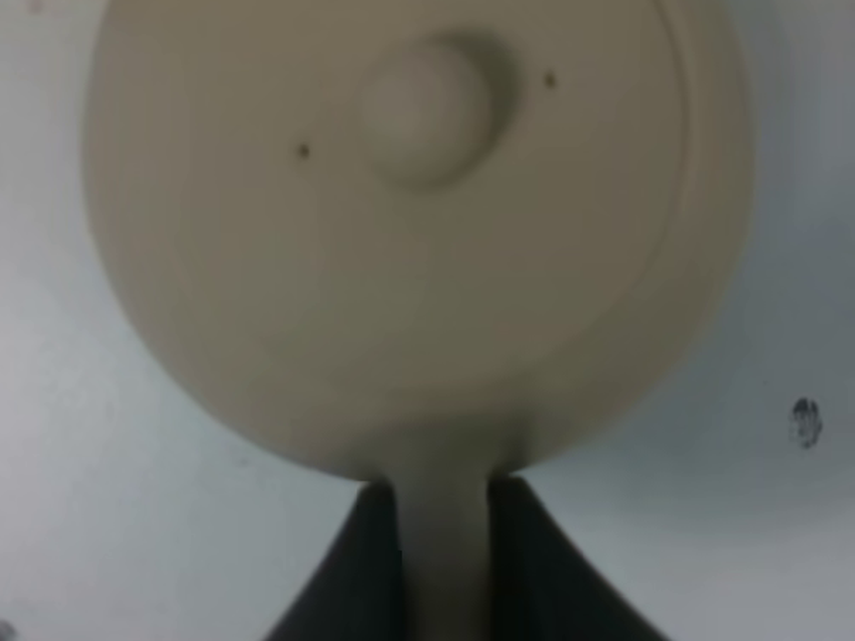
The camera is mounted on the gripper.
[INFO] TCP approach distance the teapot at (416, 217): 41 millimeters.
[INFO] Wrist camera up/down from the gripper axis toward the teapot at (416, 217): Up.
